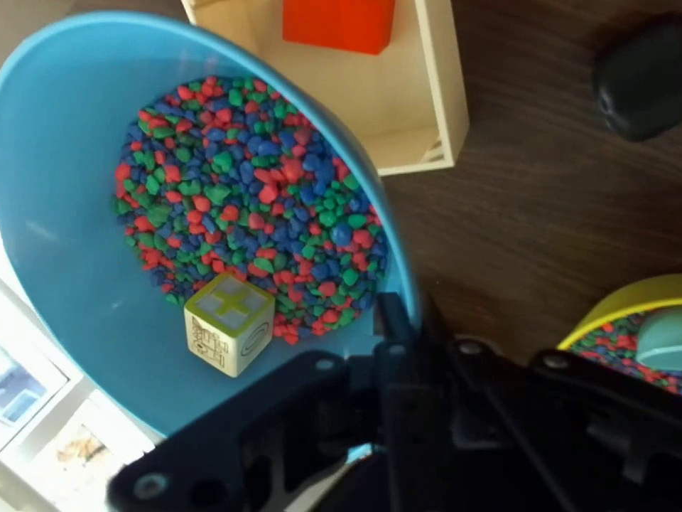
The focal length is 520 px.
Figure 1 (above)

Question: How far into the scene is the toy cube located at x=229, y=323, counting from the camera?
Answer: That's 21.3 cm.

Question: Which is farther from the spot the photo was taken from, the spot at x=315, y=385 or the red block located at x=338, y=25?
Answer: The red block located at x=338, y=25 is the more distant one.

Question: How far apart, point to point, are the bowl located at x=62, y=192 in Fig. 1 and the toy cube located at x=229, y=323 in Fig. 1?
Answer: Just about 8.8 cm.

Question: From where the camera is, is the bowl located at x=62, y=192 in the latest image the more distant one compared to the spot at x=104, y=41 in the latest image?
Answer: Yep.

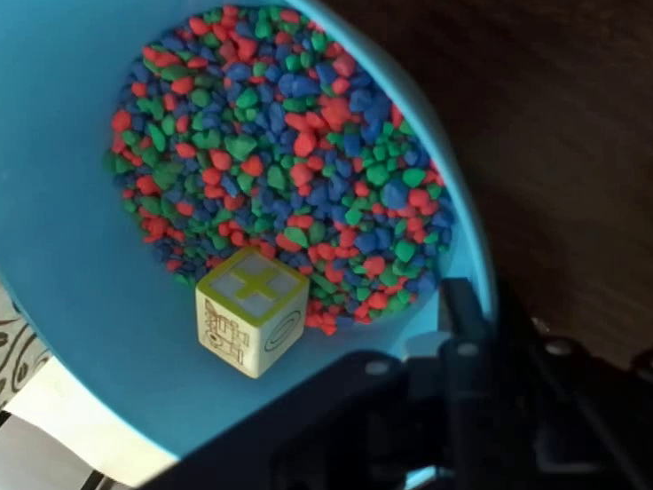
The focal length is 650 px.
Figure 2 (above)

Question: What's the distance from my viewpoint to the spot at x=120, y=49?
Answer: Approximately 22.0 cm.

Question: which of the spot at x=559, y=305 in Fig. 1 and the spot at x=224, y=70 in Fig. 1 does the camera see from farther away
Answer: The spot at x=559, y=305 in Fig. 1 is the more distant one.

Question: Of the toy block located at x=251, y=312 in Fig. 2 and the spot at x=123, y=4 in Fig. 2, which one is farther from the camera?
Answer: The more distant is the toy block located at x=251, y=312 in Fig. 2.

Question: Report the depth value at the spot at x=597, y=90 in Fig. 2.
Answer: About 22.2 cm from the camera.

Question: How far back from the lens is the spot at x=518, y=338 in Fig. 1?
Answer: Its depth is about 42.2 cm.

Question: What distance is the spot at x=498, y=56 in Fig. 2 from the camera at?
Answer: The depth is 22.6 cm.

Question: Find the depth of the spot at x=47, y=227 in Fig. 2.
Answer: 24.0 cm or so.

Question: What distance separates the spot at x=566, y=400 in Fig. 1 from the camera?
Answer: About 11.5 cm.

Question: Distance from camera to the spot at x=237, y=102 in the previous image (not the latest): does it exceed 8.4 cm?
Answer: Yep.

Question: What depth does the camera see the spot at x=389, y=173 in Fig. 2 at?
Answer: Roughly 21.9 cm from the viewpoint.

